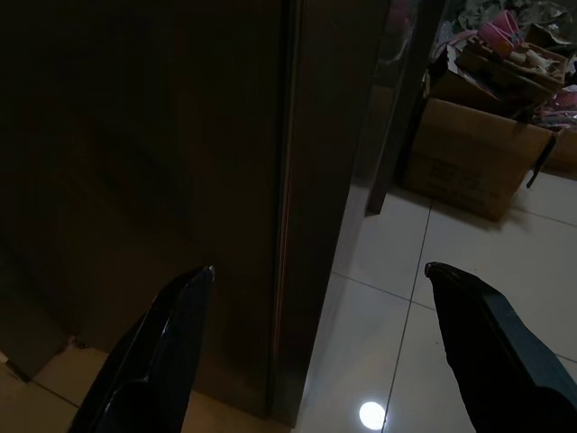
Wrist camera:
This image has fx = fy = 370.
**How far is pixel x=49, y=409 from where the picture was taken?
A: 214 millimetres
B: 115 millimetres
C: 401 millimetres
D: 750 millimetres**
D

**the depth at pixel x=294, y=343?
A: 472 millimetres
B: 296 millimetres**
A

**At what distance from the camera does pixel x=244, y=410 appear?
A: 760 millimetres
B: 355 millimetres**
A

